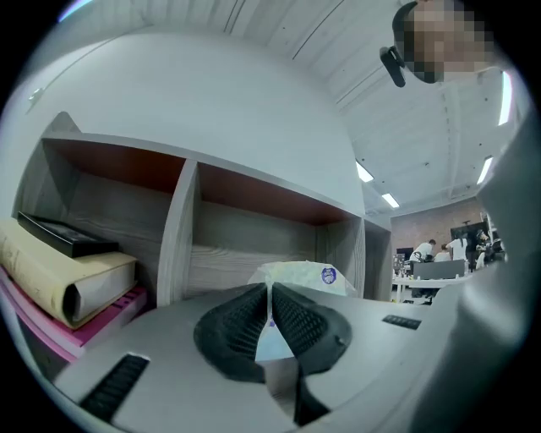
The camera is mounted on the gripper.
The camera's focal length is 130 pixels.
What distance is point column 286, row 128 from the camera at? Use meters. Tell me briefly.

Depth: 0.383 metres.

What distance is point column 271, row 172 from the camera at? Use meters. Tell me briefly.

Depth: 0.315 metres.

What distance is point column 167, row 146 from the camera at? Use meters. Tell me briefly.

Depth: 0.098 metres.

What distance is point column 173, row 174 from the camera at? Use meters. Tell me briefly.

Depth: 0.134 metres.

What distance is point column 196, row 187 from the camera at? Use meters. Tell me briefly.

Depth: 0.144 metres.

What distance is point column 264, row 106 from the camera at? Use meters. Tell me briefly.

Depth: 0.358 metres.

Where along the depth axis is point column 291, row 200, counting from the camera? Use meters. Tell me briefly.

I'd say 0.190 metres.

